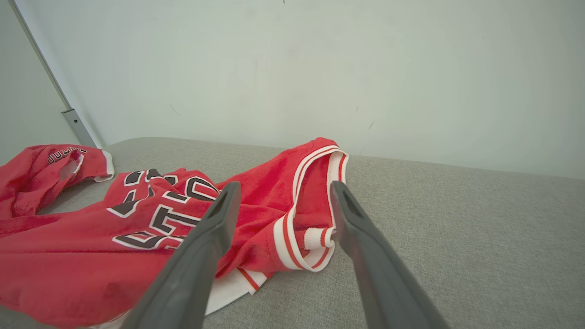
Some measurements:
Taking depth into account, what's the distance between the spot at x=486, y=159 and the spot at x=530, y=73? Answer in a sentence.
That's roughly 15.7 cm.
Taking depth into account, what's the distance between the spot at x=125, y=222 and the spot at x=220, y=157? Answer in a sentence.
That's roughly 21.4 cm.
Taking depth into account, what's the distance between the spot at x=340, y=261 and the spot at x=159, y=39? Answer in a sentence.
That's roughly 64.8 cm.
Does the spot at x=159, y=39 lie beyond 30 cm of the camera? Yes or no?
Yes.
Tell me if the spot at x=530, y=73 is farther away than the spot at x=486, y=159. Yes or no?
No.
